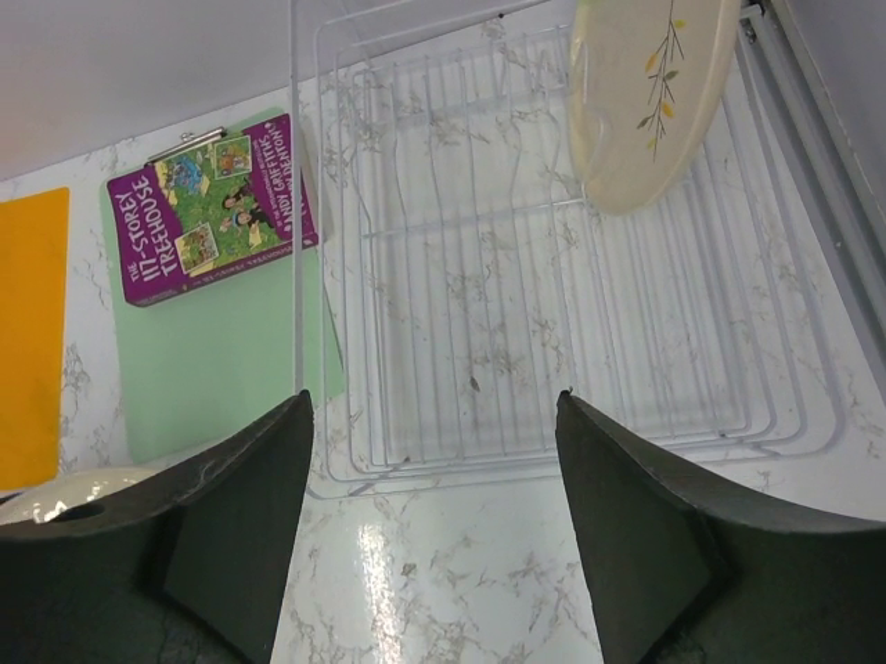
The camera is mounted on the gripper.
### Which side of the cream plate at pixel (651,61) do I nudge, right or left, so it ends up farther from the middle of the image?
left

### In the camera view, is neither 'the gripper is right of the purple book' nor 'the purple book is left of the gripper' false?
yes

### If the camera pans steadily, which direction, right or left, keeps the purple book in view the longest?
left

